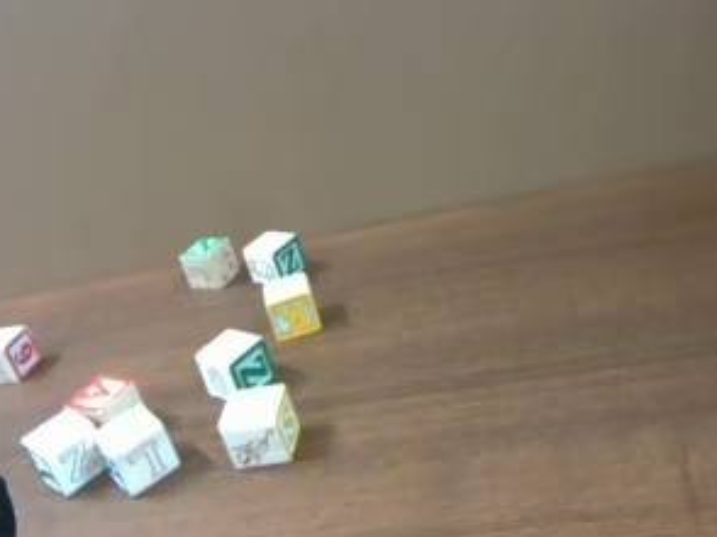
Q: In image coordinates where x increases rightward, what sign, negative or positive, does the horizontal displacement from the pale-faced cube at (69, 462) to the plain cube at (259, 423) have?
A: Positive
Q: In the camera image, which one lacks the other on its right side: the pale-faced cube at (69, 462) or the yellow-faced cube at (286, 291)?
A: The yellow-faced cube
